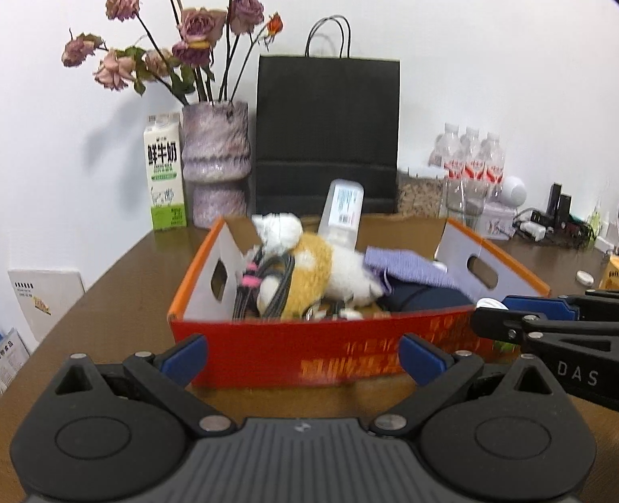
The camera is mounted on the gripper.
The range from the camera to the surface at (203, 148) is 48.0 cm.
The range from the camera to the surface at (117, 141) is 57.5 cm.
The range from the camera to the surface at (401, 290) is 29.2 cm.
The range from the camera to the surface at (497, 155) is 58.7 cm.
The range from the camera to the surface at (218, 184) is 52.2 cm.
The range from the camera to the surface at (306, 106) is 48.1 cm.
